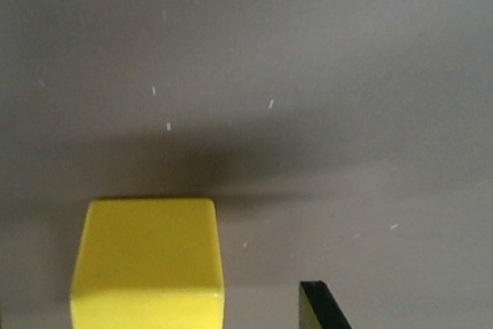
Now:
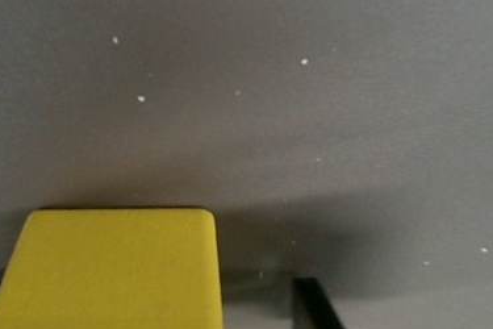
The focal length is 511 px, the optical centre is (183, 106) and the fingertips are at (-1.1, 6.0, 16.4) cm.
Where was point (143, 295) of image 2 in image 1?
[172, 250]
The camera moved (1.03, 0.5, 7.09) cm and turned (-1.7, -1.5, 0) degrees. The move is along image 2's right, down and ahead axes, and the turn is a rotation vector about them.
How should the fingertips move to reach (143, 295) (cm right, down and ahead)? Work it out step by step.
Match in image 1: (172, 250)
Lens distortion: small
Without the rotation = (172, 250) rotated by (1.7, 1.5, 0) degrees = (185, 234)
Shift in y = 234 − 295 = -61 px
Pixels from centre = 234 − 106 = 128 px
Depth = (focal length × move down − pixels from centre × move ahead) / shift = (511 × 0.5 − 128 × 7.09) / (-61) = (255.5 − 907.52) / (-61) = -652.02 / (-61) = 10.7 cm
Right of the camera = (x − centre x) × depth / focal length = (143 − 183) × 10.7 / 511 = -0.8 cm
Down from the camera = (y − centre y) × depth / focal length = (295 − 106) × 10.7 / 511 = 4.0 cm
From the fingertips = (right, down, depth) − fingertips = (-0.8, 4.0, 10.7) − (-1.1, 6.0, 16.4) = (0.3, -2.0, -5.7) cm
Between the fingers? no
